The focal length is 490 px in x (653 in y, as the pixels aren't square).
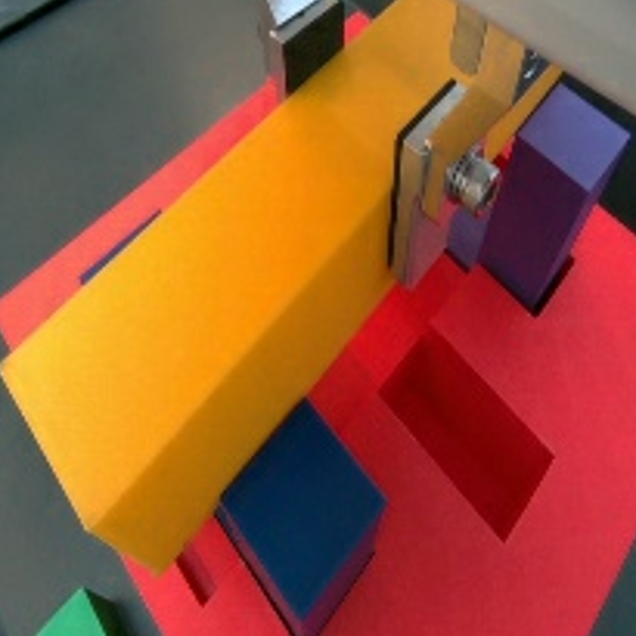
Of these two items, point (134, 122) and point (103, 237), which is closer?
point (103, 237)

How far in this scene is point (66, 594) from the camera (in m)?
0.216

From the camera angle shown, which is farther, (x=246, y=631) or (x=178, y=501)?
(x=246, y=631)

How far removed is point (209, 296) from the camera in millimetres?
104

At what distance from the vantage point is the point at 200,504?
0.113 meters

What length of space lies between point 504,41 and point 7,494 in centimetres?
25.3

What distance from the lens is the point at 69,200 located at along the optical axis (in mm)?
303

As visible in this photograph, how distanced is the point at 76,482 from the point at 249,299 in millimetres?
42

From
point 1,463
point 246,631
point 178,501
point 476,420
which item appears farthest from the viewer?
point 1,463

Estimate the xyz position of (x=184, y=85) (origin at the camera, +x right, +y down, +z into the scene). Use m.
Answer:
(-0.094, -0.124, 0.343)

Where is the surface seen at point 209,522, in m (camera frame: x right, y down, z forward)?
(-0.040, 0.057, 0.183)

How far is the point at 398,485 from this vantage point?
0.177 metres

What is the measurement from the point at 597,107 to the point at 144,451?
29.5 centimetres

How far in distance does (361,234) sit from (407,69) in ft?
0.145

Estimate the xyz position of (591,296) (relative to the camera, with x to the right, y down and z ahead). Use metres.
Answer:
(0.120, -0.007, 0.207)

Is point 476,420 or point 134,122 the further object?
point 134,122

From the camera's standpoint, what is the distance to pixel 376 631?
15.8 cm

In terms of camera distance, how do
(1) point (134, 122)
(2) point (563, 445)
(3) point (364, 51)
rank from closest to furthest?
(3) point (364, 51), (2) point (563, 445), (1) point (134, 122)

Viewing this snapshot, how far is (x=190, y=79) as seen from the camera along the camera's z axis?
1.137ft

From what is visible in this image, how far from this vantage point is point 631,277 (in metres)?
0.210

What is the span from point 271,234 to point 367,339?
10.9 cm

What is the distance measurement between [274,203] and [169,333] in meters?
0.034

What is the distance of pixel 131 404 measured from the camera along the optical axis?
3.71 inches
